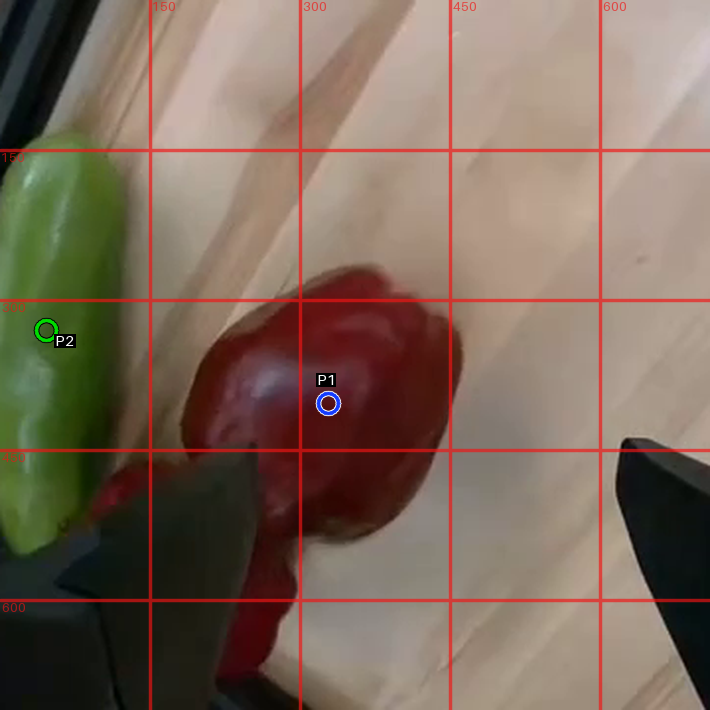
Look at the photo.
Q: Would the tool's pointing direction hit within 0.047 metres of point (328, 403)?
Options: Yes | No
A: Yes
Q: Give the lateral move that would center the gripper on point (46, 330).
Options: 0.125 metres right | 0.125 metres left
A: 0.125 metres left
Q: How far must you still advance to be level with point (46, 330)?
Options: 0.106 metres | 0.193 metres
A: 0.106 metres
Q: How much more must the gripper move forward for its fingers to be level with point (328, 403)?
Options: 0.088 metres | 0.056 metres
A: 0.056 metres
